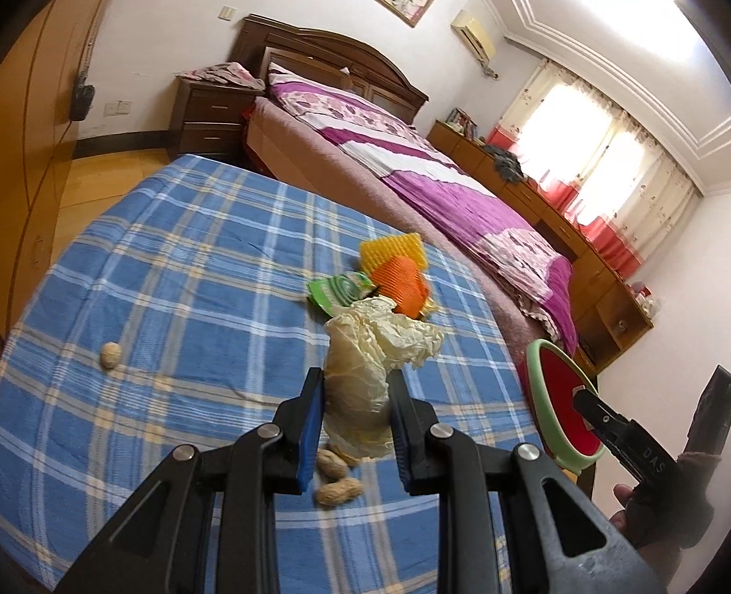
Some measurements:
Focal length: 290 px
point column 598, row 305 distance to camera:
2063 mm
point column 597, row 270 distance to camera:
2185 mm
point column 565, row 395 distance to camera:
460 mm
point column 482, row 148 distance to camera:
2815 mm
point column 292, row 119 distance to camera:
1212 mm
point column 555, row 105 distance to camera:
2265 mm
